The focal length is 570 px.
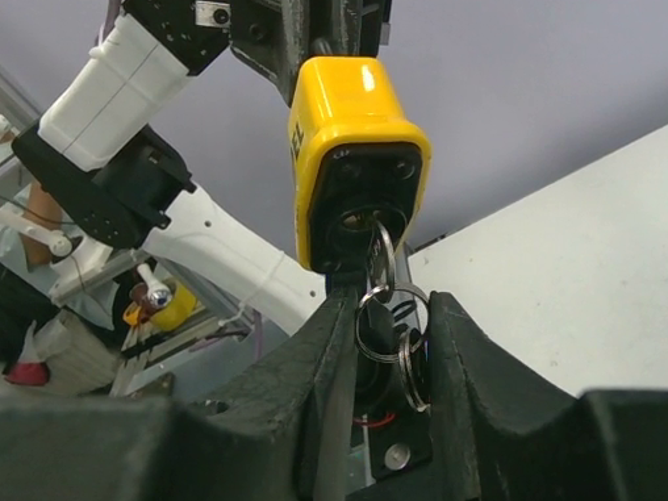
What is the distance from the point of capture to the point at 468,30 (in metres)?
0.694

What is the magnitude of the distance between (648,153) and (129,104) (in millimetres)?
627

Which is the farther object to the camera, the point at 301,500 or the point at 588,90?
the point at 588,90

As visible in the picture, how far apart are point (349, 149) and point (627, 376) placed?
502mm

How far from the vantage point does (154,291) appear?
1069 millimetres

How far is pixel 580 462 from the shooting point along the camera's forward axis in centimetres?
4.0

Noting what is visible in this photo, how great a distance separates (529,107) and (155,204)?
1.660ft

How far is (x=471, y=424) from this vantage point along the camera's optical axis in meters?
0.077

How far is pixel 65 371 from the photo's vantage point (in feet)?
8.530

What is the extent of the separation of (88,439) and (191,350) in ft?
3.260

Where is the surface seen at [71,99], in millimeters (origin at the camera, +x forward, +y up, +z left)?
(438, 111, 190)

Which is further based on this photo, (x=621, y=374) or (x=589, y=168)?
(x=589, y=168)

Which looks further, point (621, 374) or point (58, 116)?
point (621, 374)

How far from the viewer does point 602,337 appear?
0.561m

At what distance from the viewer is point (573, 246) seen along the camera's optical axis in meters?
0.672

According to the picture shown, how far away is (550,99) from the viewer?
0.746 metres

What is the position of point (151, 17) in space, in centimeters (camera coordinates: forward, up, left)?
(35.5, 14.1, 10.9)

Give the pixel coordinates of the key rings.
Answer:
(392, 329)
